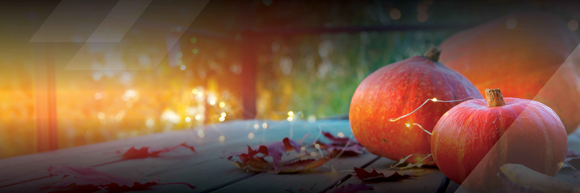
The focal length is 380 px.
Q: I'm about to grab the large orange pumpkin near (404, 100). How wide is it?
A: Approx. 17.3 cm.
Q: how far apart the large orange pumpkin near (404, 100) and the maple leaf near (147, 152)
A: Approx. 45.1 cm.
